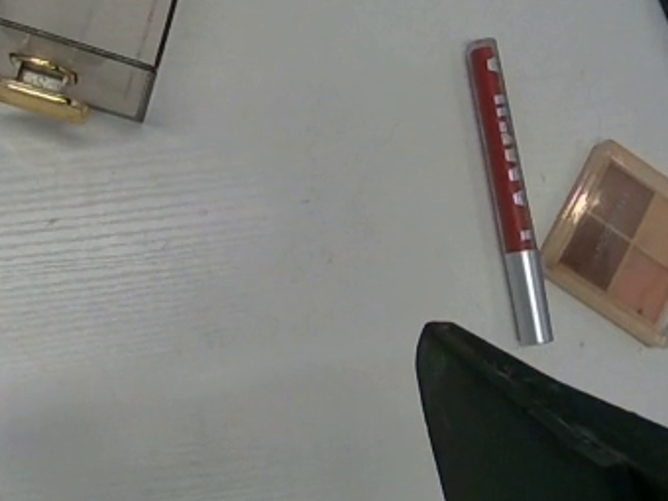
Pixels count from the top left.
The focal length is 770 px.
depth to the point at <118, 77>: 10in
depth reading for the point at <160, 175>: 12in
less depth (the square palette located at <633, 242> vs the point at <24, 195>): The point at <24, 195>
